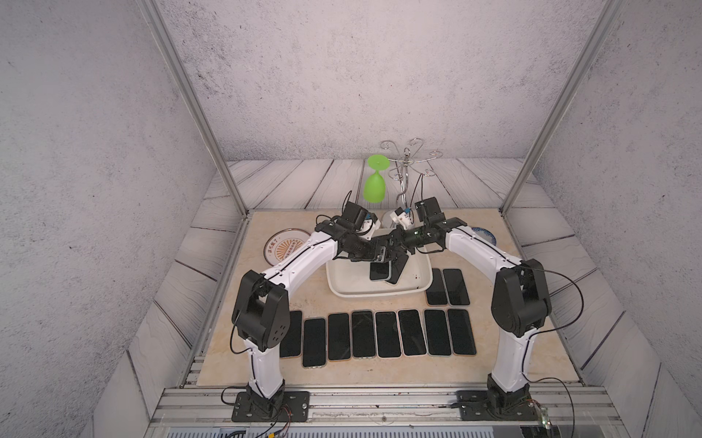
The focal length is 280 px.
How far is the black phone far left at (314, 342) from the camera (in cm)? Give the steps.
Edge pixels: (314, 317), (314, 368)
Real span ~ 15.3 cm
Span in the image = 368 - 317 = 51 px
Distance from the camera = focal length * real span / span in the image = 280 * 15.3 / 51 = 84.0 cm
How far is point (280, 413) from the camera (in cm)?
72.2
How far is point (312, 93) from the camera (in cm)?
89.3
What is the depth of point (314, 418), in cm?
73.8
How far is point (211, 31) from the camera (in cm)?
76.1
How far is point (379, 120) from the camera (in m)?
0.969
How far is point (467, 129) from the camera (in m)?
0.989
